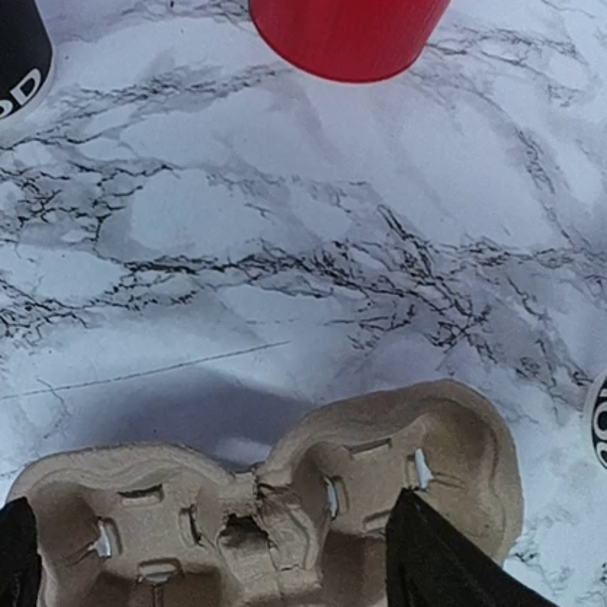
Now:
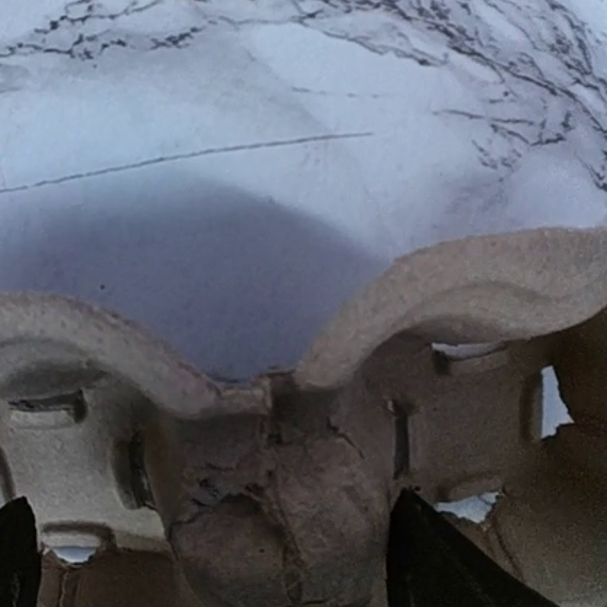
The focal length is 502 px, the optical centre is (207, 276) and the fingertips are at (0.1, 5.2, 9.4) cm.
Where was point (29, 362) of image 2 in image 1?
[154, 469]
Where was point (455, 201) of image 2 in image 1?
[339, 370]
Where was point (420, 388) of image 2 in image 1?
[341, 468]
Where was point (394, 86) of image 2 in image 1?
[301, 313]
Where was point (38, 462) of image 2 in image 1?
[136, 526]
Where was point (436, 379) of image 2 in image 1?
[349, 463]
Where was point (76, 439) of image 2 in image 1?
[158, 511]
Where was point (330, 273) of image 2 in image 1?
[272, 416]
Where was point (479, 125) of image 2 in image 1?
[352, 326]
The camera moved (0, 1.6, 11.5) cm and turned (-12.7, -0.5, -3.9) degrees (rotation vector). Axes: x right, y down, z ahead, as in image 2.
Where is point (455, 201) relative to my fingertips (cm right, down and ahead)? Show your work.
Match in image 1: (339, 370)
Lens distortion: too large to triangulate
Depth ≈ 11.4 cm
Right of the camera ≈ 6.2 cm
Down from the camera ≈ -1.9 cm
From the fingertips = (right, down, depth) - fingertips = (6.2, -1.9, 11.4) - (0.1, 5.2, 9.4) = (6.1, -7.1, 2.0) cm
Between the fingers? no
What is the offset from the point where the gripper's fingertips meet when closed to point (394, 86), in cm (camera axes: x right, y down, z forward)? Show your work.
Match in image 1: (301, 313)
Lens distortion: too large to triangulate
Depth ≈ 11.2 cm
Right of the camera ≈ 4.6 cm
Down from the camera ≈ -4.7 cm
From the fingertips = (right, down, depth) - fingertips = (4.6, -4.7, 11.2) - (0.1, 5.2, 9.4) = (4.5, -9.9, 1.8) cm
Between the fingers? no
